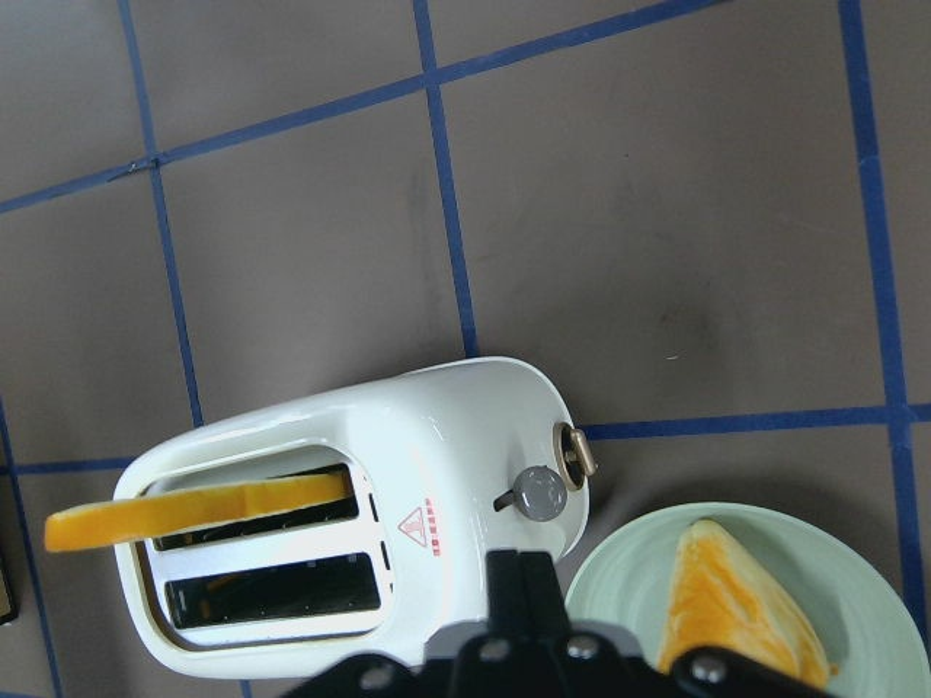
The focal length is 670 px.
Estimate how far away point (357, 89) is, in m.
0.45
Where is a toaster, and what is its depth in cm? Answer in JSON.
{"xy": [467, 461], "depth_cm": 28.6}
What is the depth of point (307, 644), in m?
0.31
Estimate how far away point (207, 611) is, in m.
0.36
